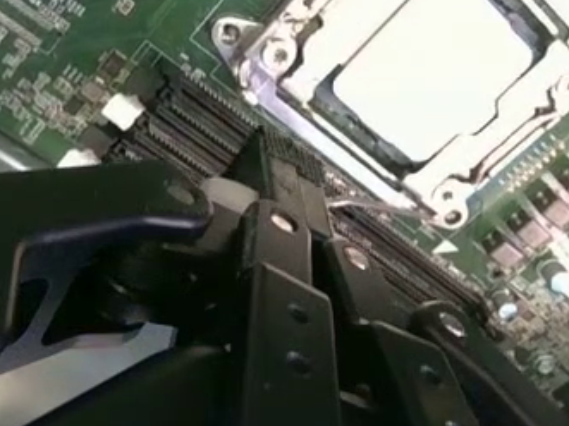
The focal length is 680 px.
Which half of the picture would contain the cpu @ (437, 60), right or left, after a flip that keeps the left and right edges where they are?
right
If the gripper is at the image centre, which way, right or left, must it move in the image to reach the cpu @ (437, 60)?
right
